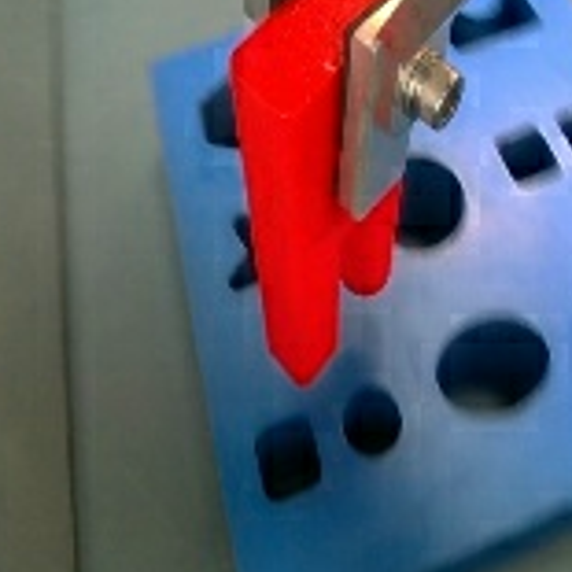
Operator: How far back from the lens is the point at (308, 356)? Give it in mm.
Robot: about 186 mm
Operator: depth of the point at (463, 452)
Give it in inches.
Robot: about 8.4 in
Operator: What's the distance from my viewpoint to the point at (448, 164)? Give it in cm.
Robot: about 26.9 cm
